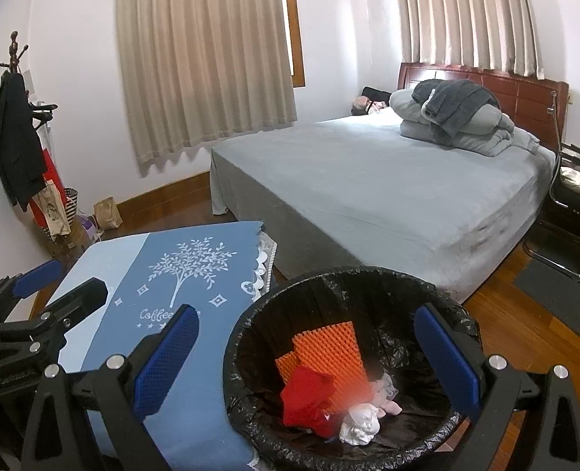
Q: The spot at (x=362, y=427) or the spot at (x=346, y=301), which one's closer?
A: the spot at (x=362, y=427)
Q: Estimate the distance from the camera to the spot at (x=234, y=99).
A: 81.4 inches
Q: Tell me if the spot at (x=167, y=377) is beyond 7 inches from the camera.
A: no
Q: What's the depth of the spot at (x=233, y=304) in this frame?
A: 16.7 inches
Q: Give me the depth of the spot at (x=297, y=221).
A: 33.5 inches
